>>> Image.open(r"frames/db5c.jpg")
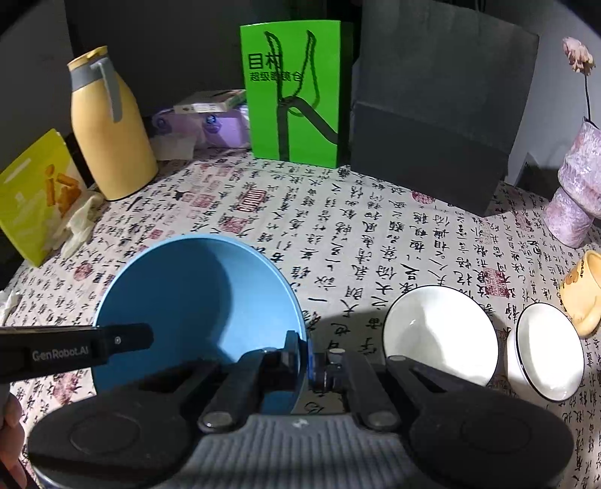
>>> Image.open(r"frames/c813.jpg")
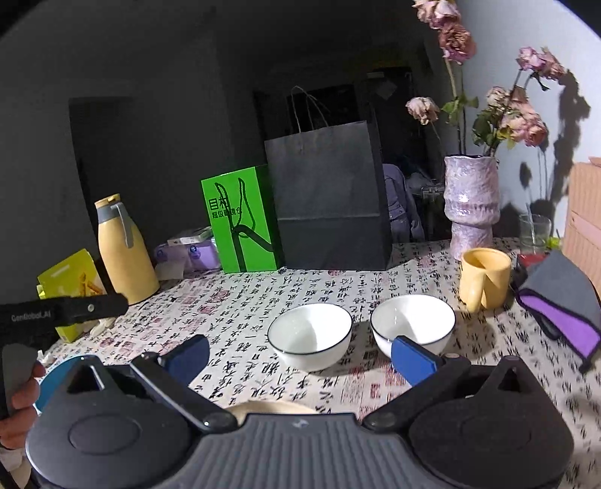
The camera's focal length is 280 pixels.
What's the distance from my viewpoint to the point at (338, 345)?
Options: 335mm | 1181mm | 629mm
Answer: 335mm
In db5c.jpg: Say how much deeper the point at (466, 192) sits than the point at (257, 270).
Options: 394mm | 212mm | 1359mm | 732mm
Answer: 212mm
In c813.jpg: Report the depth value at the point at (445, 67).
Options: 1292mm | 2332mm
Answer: 1292mm
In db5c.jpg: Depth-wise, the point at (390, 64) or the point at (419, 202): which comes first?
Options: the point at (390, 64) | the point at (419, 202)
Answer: the point at (390, 64)
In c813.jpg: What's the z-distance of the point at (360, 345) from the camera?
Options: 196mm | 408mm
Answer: 408mm
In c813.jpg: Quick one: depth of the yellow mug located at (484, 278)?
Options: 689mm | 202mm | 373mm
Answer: 373mm
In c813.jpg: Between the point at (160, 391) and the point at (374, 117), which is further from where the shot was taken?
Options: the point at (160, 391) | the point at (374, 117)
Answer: the point at (374, 117)
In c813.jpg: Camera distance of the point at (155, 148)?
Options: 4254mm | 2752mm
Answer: 2752mm
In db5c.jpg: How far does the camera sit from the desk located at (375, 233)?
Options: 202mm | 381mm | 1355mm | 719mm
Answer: 381mm
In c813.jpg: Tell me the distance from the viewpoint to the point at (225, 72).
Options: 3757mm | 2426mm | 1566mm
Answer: 2426mm
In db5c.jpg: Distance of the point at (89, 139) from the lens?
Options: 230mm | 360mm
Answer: 360mm
